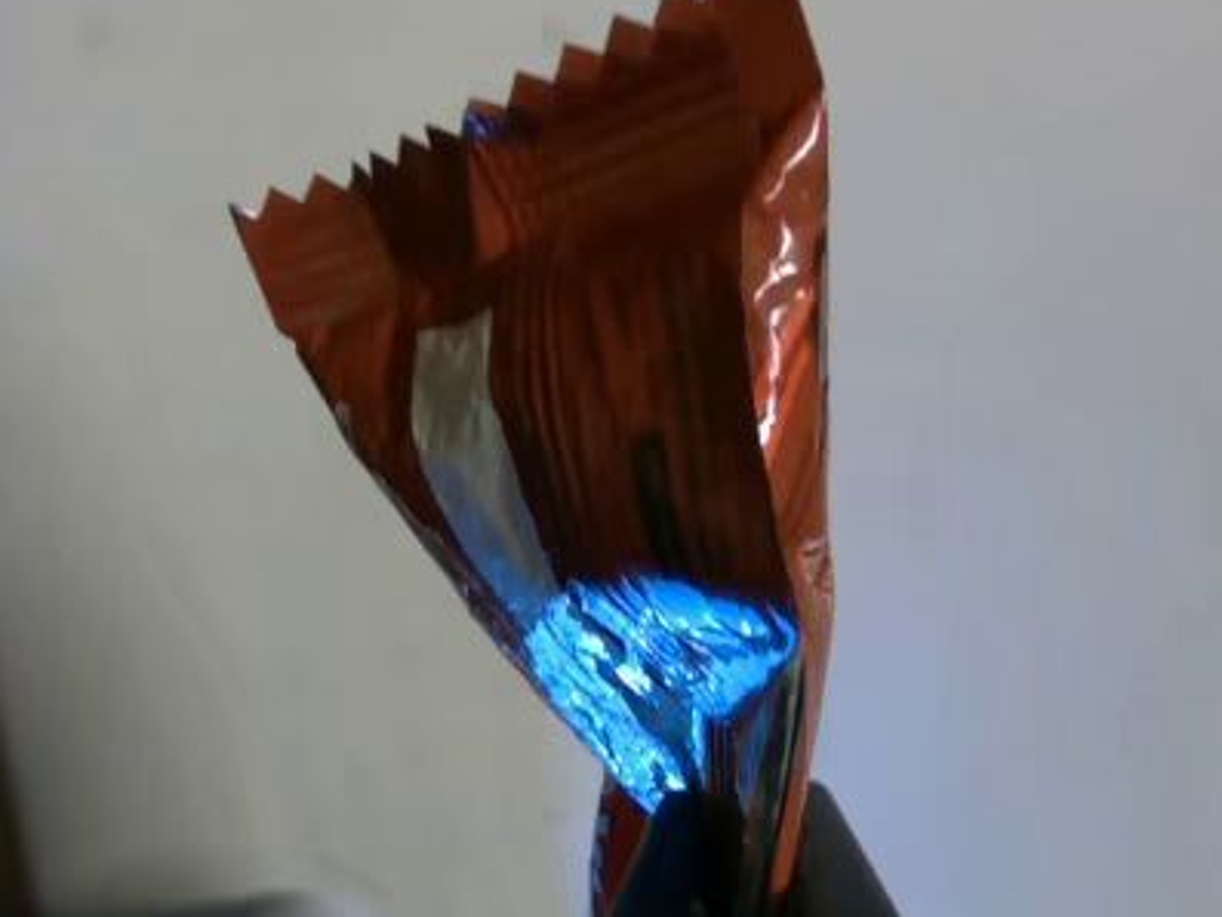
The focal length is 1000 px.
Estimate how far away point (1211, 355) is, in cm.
22.6
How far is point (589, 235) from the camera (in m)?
0.07
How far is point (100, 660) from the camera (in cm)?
20.9
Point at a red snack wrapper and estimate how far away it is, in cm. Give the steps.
Pixel: (543, 293)
Endpoints: (509, 104), (818, 714)
Apparent span = √((818 − 509)² + (714 − 104)²) = 684 px
True span ≈ 5.1 cm
Depth = focal length × true span ÷ apparent span = 1000 × 5.1 ÷ 684 = 7.5 cm
